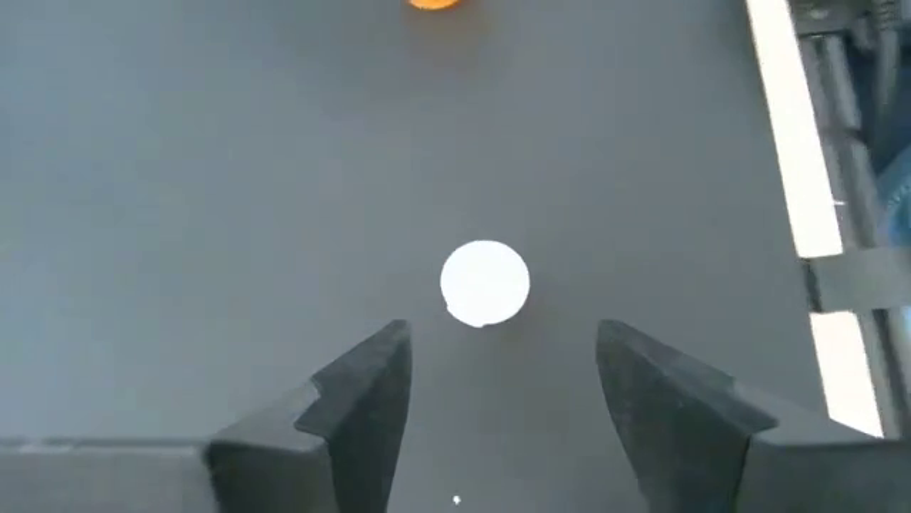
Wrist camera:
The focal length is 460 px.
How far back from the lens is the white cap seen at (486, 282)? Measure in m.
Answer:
~0.150 metres
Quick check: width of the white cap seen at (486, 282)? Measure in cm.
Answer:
~2.9 centimetres
